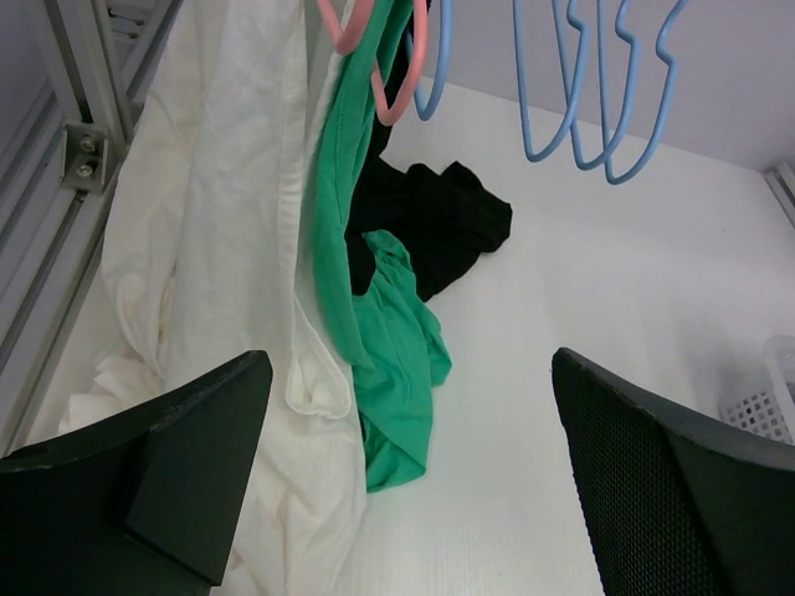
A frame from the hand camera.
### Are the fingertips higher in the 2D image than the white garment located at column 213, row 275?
no

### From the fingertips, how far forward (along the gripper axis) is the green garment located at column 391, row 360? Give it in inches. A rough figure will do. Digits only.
5

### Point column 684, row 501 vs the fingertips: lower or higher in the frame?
lower

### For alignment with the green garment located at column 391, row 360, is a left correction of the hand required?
yes

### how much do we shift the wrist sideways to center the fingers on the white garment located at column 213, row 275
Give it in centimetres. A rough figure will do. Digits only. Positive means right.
-10

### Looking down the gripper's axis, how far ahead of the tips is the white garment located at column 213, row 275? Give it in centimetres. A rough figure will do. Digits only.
8

